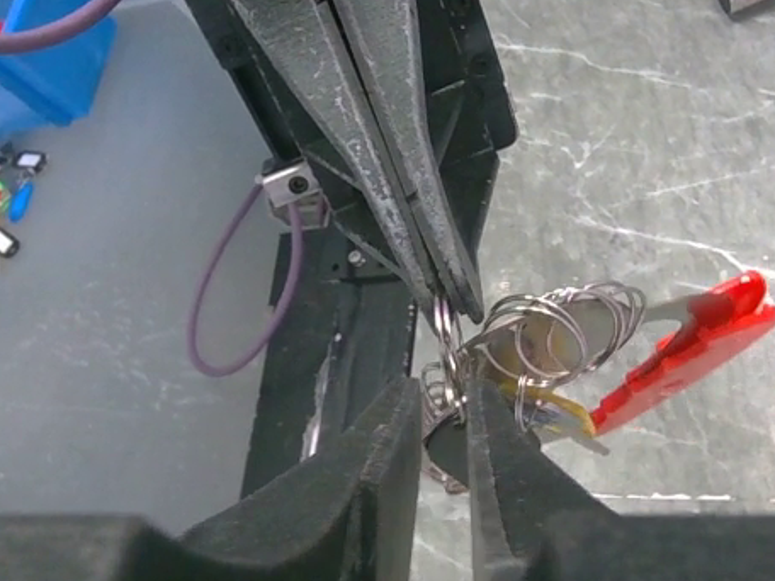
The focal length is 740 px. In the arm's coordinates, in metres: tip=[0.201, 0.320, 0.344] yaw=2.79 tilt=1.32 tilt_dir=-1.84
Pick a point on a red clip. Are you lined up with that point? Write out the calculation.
Red clip: at (729, 316)
Going straight down, the gripper lands at: (635, 561)
Offset right in the image ≈ 0.059 m
Offset up in the image ≈ 0.027 m
Image right, in the arm's axes = (cos(yaw), sin(yaw)) = (cos(2.79), sin(2.79)) = (-0.939, 0.344)
Image up, in the arm's axes = (-sin(yaw), cos(yaw)) = (-0.344, -0.939)
Move = offset right * image right + offset up * image up = 0.059 * (-0.939, 0.344) + 0.027 * (-0.344, -0.939) = (-0.065, -0.005) m
Target = tip + move = (0.201, 0.320) + (-0.065, -0.005) = (0.136, 0.315) m
Distance to move = sqrt((-0.065)^2 + (-0.005)^2) = 0.065 m
Lined up (within 0.02 m)? 0.065 >= 0.02, so no
